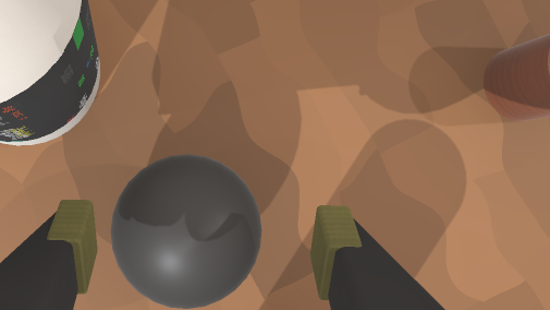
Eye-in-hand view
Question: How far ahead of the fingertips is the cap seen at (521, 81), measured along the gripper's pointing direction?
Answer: Around 6 centimetres forward.

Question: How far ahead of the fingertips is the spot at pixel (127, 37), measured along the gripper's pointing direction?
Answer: Around 7 centimetres forward.

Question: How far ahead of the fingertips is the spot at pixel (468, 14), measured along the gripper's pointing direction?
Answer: Around 9 centimetres forward.

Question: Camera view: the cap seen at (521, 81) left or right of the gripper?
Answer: Hmm, right.

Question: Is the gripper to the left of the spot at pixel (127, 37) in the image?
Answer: No.

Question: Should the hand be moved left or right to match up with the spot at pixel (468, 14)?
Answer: Hmm, right.

